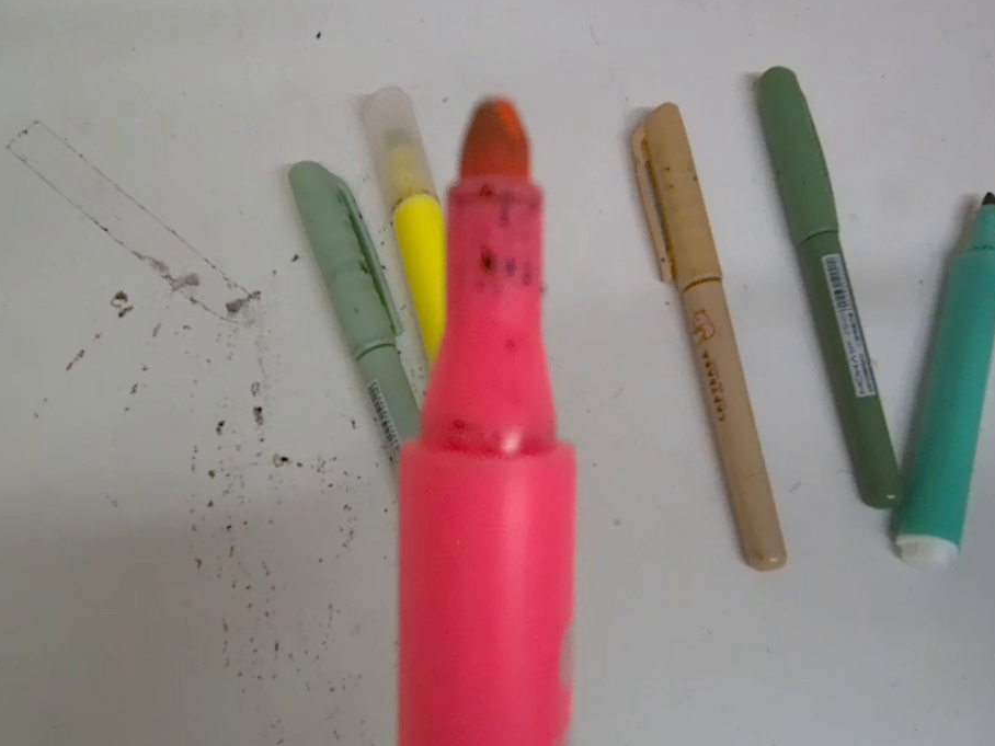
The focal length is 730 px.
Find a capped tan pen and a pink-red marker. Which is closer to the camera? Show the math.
Capped tan pen: pixel (709, 335), depth ≈ 21.4 cm
Pink-red marker: pixel (487, 564), depth ≈ 6.0 cm
Depths: 6.0 < 21.4
Closer to the camera: pink-red marker
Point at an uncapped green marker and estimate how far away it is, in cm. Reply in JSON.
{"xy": [952, 381], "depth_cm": 22.0}
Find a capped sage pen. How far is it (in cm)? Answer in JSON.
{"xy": [349, 266], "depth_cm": 20.5}
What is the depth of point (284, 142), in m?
0.224
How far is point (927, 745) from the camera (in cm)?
19.8
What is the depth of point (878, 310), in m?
0.233
